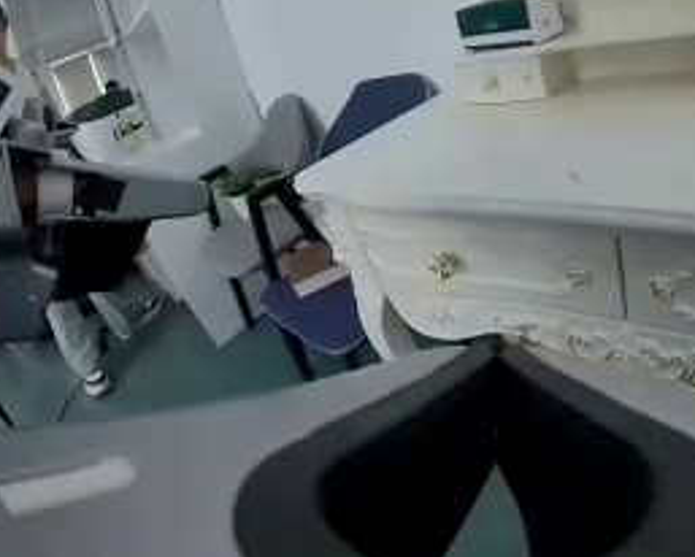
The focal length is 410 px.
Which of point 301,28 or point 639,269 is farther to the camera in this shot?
point 301,28

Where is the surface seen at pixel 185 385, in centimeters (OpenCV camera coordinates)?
(-61.7, 41.2, 166.6)

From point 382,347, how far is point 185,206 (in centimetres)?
59.0

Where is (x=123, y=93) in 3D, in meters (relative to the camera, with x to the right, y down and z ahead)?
(-1.319, -0.929, 2.183)

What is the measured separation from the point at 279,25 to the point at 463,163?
98.8cm

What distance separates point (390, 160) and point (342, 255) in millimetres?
203

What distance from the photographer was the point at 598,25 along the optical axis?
1.498 ft

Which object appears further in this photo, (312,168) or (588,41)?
(312,168)

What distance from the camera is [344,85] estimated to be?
1065 mm

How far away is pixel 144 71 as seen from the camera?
5.939 feet

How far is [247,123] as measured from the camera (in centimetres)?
153.6

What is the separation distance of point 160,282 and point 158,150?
2.993 feet

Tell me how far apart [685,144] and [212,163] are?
151.2 centimetres

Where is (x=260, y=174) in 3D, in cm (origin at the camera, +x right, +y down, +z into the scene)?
(-30.4, -34.1, 142.9)

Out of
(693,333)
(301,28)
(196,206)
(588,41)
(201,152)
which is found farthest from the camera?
(201,152)

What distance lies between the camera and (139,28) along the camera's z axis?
1.538 meters

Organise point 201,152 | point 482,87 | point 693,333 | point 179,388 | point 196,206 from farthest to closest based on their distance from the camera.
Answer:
point 179,388 → point 201,152 → point 482,87 → point 693,333 → point 196,206

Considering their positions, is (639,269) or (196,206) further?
(639,269)

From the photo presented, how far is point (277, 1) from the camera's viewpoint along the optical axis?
1.072m

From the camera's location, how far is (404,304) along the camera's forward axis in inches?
23.79

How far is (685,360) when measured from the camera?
1.047 feet

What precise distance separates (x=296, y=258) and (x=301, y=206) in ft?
0.770

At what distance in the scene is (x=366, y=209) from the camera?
0.515m
